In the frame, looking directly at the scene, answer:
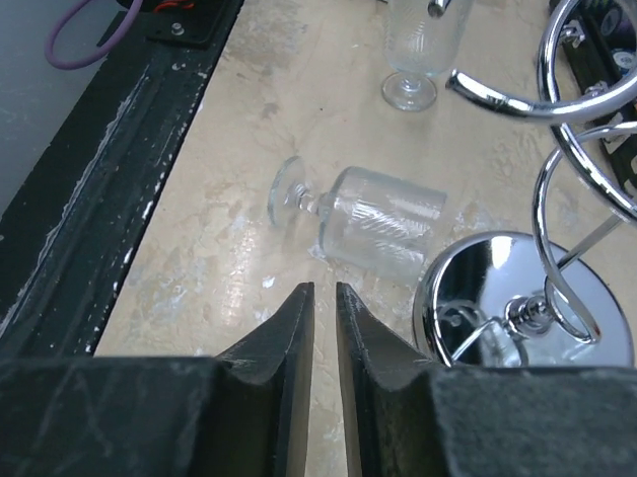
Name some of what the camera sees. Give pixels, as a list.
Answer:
- upright glass (421, 47)
- fallen glass (370, 223)

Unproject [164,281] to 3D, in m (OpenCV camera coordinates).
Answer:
(-0.115, 0.032, 0.300)

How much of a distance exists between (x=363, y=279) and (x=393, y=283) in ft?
0.073

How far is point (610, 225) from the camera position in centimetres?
18.4

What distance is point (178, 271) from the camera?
0.304 m

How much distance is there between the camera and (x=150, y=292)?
296 mm

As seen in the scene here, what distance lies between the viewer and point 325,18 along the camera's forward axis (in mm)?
467

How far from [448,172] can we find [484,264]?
0.102 meters

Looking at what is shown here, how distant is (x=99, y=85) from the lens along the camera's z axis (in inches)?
15.58

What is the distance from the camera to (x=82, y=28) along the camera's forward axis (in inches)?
17.40

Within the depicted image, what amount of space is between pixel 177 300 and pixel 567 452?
29.2cm

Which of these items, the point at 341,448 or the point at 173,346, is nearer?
the point at 341,448

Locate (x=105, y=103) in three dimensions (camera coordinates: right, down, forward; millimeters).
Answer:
(-203, -129, 384)

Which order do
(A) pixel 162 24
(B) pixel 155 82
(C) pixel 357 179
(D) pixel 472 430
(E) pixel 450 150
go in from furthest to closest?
(A) pixel 162 24 → (B) pixel 155 82 → (E) pixel 450 150 → (C) pixel 357 179 → (D) pixel 472 430

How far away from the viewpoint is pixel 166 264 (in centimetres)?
30.7

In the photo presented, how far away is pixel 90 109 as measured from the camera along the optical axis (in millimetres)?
380

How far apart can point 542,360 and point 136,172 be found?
0.343 meters

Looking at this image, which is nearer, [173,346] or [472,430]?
[472,430]
